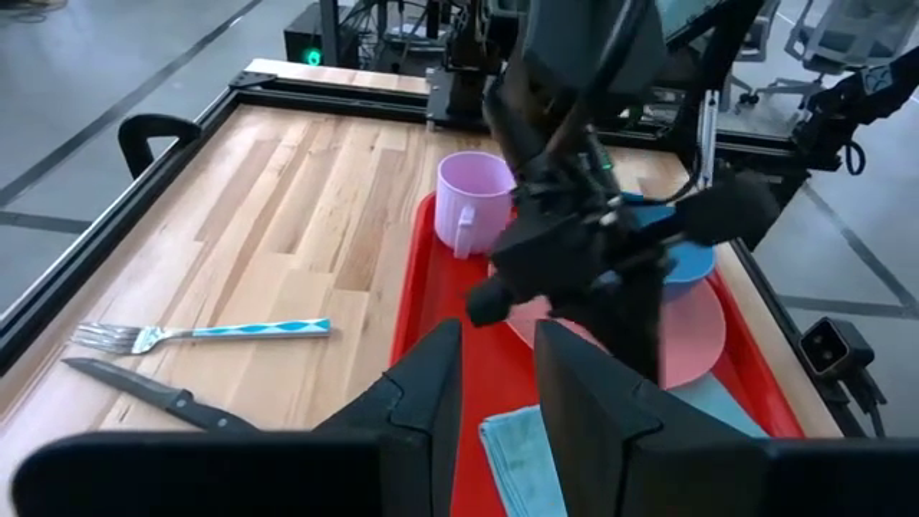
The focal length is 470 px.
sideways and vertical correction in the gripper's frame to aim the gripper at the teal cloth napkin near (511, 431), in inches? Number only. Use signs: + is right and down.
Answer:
(1.1, 7.9)
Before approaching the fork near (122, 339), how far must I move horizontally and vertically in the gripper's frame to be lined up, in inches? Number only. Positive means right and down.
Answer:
(-12.3, 5.8)
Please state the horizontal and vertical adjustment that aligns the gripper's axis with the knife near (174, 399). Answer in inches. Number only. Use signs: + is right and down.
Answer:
(-9.4, 6.8)
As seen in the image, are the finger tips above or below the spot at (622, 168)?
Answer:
below
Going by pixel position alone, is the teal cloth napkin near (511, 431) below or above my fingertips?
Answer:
below
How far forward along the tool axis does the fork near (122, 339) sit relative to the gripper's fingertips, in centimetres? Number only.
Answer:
26.3
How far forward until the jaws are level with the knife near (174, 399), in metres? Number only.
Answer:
0.209
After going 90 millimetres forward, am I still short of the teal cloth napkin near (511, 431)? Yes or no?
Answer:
yes
